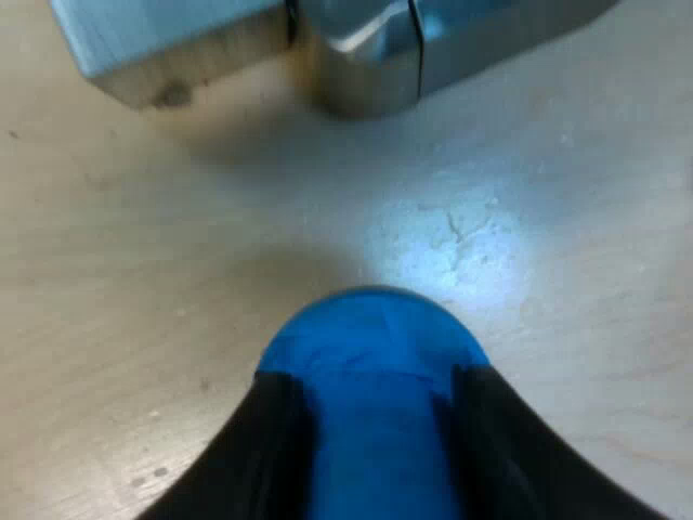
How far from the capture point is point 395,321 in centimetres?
12.2

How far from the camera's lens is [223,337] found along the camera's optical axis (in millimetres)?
209

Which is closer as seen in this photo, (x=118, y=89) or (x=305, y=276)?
(x=118, y=89)

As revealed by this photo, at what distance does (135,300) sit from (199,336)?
0.88 inches

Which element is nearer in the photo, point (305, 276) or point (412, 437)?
point (412, 437)

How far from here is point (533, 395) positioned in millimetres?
219

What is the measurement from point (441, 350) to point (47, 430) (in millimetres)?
146

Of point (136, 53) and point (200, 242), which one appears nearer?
point (136, 53)

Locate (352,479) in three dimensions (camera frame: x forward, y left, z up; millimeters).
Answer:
(89, 0, -27)

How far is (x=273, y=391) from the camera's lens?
0.106 m

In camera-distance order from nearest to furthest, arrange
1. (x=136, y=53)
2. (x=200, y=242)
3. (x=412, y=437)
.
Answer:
1. (x=412, y=437)
2. (x=136, y=53)
3. (x=200, y=242)

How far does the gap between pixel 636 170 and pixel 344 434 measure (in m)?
0.162

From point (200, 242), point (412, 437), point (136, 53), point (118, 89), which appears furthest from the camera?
point (200, 242)

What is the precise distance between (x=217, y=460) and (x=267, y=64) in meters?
0.148

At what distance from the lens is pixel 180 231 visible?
205 mm

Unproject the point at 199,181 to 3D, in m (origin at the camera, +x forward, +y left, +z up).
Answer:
(0.205, 0.048, 0.030)

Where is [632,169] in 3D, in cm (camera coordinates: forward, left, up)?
(21.6, -9.1, 3.5)

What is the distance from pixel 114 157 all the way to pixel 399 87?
9.1cm

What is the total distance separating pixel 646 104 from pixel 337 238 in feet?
0.359

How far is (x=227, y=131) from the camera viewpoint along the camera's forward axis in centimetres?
20.4

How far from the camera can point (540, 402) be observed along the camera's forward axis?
21.9cm

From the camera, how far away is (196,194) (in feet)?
0.672

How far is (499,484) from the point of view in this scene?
0.090 meters
